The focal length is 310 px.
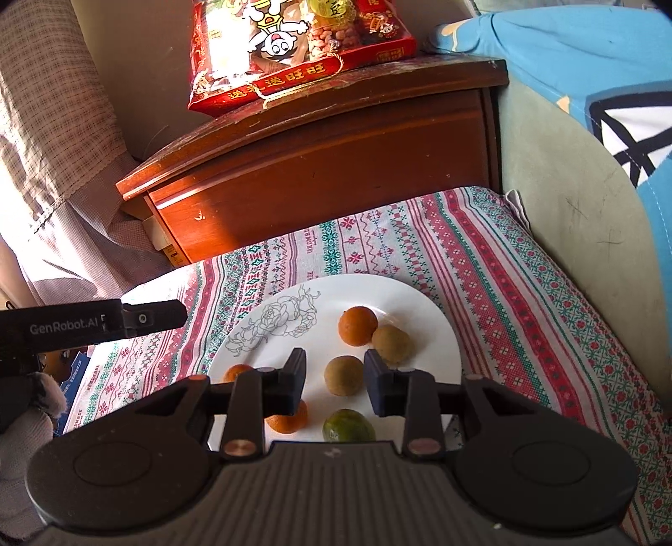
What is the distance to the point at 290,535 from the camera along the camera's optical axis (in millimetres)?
35

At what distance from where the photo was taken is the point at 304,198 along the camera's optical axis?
14.25 inches

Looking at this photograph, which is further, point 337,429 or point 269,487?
point 337,429

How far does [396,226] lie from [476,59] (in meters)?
0.22

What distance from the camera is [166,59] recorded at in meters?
0.54

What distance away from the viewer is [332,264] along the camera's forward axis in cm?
33.3

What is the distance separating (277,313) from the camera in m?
0.29

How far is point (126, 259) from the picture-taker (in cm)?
53.2

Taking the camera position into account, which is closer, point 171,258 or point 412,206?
point 412,206

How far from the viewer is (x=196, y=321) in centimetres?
33.3

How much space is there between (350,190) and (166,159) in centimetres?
22.1

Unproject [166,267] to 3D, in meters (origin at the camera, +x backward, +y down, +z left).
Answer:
(-0.611, -0.032, 0.360)

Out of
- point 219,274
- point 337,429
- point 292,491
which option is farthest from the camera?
point 219,274

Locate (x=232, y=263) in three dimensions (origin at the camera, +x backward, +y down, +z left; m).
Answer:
(-0.380, -0.024, 0.126)

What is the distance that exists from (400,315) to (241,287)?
191 millimetres

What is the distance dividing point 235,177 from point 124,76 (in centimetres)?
62.8

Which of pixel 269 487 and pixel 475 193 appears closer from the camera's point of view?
pixel 269 487

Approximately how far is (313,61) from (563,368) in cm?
50.0

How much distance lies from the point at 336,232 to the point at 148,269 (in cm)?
44.8

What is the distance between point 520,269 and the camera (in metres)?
0.24

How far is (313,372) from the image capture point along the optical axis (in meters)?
0.24

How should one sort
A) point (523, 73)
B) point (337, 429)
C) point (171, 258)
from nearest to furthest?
point (337, 429), point (523, 73), point (171, 258)

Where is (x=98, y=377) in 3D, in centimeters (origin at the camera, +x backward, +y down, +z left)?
(-31.3, 12.5, 30.9)
